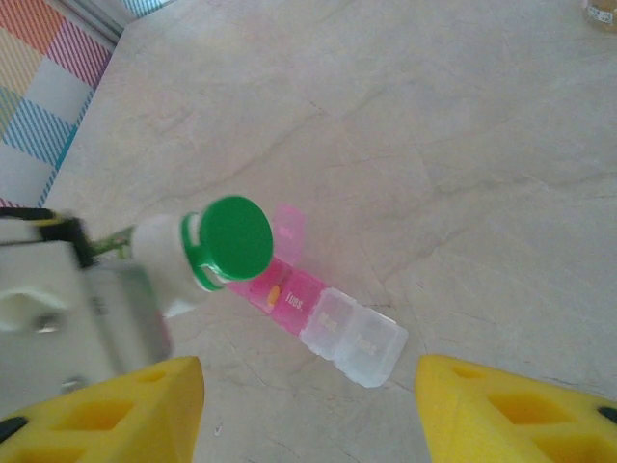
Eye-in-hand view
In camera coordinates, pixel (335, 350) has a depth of 23 cm.
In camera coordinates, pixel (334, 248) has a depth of 28 cm.
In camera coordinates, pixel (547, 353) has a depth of 19 cm.
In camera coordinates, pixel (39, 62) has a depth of 66 cm.
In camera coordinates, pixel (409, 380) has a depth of 22 cm.
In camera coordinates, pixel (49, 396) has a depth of 11 cm.
